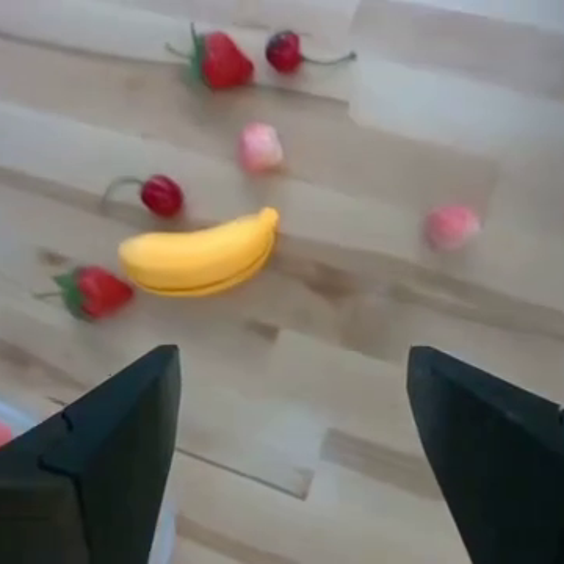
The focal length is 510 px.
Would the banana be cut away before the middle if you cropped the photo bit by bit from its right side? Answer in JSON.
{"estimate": "no"}
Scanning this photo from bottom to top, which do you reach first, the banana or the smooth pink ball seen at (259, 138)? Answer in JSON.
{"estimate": "the banana"}
